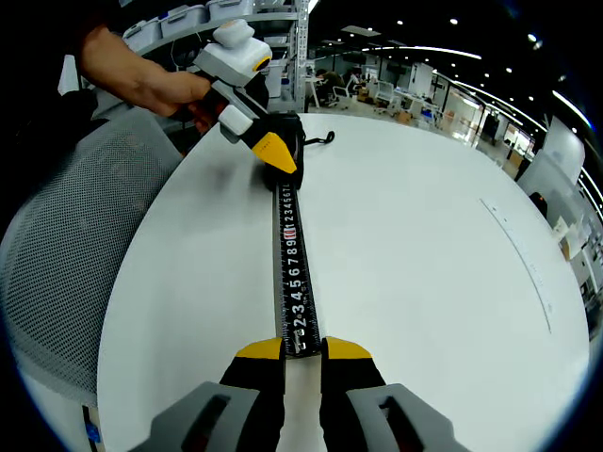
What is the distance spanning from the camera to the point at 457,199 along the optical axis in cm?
26.4

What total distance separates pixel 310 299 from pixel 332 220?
0.10 meters

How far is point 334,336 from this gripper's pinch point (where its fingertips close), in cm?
1.9

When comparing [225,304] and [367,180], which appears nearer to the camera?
[225,304]

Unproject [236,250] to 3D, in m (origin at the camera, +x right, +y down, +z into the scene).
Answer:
(-0.060, 0.010, 0.173)

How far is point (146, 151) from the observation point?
0.24 meters

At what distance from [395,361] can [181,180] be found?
1.140 ft

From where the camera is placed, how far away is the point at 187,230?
0.612 feet

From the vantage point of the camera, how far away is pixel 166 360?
10.1 centimetres

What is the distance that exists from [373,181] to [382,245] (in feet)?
0.39

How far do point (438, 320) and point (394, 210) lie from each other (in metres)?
0.14

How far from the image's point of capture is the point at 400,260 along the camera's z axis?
175mm

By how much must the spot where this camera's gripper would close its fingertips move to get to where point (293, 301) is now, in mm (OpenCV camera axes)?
(-11, -21, 1)

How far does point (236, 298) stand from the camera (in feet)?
0.47

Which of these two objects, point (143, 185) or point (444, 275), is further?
point (143, 185)

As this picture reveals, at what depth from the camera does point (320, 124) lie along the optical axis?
43.5 centimetres

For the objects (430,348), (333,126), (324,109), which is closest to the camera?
(430,348)

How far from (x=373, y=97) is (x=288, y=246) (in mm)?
4685

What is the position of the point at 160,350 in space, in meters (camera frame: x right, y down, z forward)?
(-0.109, 0.085, 0.104)

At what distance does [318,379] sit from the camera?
0.352 ft

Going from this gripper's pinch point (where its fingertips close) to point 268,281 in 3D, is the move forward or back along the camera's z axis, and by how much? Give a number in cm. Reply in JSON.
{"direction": "forward", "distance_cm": 3.0}

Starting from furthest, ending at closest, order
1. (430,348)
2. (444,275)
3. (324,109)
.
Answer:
1. (324,109)
2. (444,275)
3. (430,348)

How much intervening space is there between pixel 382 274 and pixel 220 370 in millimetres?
150

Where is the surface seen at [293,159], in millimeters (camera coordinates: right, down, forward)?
(-11, -87, 206)

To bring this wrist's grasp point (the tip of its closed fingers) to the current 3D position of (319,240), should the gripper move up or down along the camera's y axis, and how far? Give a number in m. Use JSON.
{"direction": "up", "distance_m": 0.060}

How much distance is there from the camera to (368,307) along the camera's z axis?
143 mm
